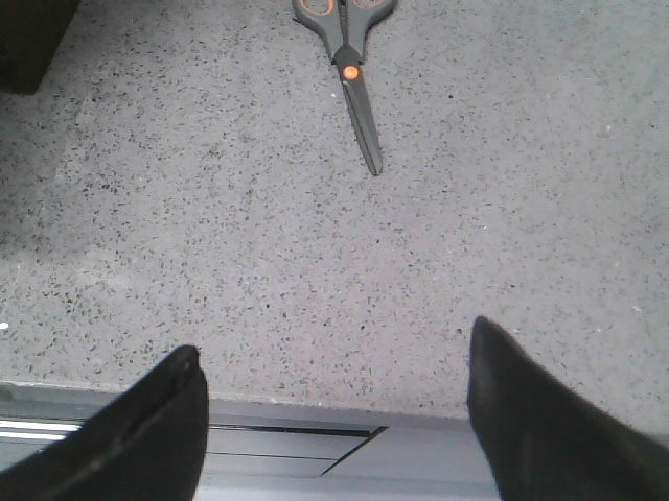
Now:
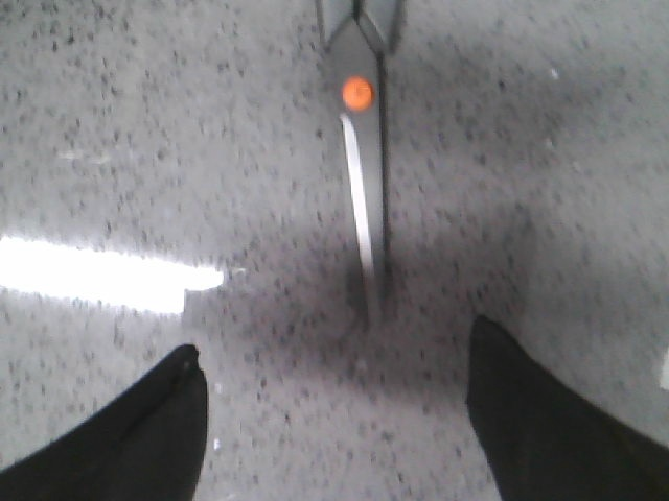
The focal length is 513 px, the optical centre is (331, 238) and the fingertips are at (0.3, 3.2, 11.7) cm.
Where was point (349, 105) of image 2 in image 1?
[346, 77]
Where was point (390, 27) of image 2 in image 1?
[362, 47]
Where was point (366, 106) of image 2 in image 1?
[356, 77]
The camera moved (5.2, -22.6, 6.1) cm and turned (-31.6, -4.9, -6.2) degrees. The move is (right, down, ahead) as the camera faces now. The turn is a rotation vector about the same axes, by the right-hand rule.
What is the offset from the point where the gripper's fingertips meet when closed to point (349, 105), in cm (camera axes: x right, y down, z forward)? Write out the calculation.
Same point in image 1: (346, 77)
Lens distortion: small
Corrected for the turn = (346, 77) rotated by (31.6, 4.9, 6.2) degrees = (454, -349)
Disparity in y = -349 - 105 = -454 px
Pixels from centre = -349 - 238 = -587 px
Depth = (focal length × move down - pixels from centre × move ahead) / disparity = (513 × (-22.6) - (-587) × 6.1) / (-454) = (-11593.8 - (-3580.7)) / (-454) = -8013.1 / (-454) = 17.7 cm
Right of the camera = (x - centre x) × depth / focal length = (349 - 331) × 17.7 / 513 = 0.6 cm
Down from the camera = (y - centre y) × depth / focal length = (105 - 238) × 17.7 / 513 = -4.6 cm
Offset = (right, down, depth) - fingertips = (0.6, -4.6, 17.7) - (0.3, 3.2, 11.7) = (0.3, -7.8, 6.0) cm
Between the fingers? no
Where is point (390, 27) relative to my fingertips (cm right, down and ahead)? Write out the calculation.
Same point in image 1: (362, 47)
Lens distortion: small
Corrected for the turn = (362, 47) rotated by (31.6, 4.9, 6.2) degrees = (489, -414)
Disparity in y = -414 - 27 = -441 px
Pixels from centre = -414 - 238 = -652 px
Depth = (focal length × move down - pixels from centre × move ahead) / disparity = (513 × (-22.6) - (-652) × 6.1) / (-441) = (-11593.8 - (-3977.2)) / (-441) = -7616.6 / (-441) = 17.3 cm
Right of the camera = (x - centre x) × depth / focal length = (390 - 331) × 17.3 / 513 = 2.0 cm
Down from the camera = (y - centre y) × depth / focal length = (27 - 238) × 17.3 / 513 = -7.1 cm
Offset = (right, down, depth) - fingertips = (2.0, -7.1, 17.3) - (0.3, 3.2, 11.7) = (1.7, -10.3, 5.6) cm
Between the fingers? no
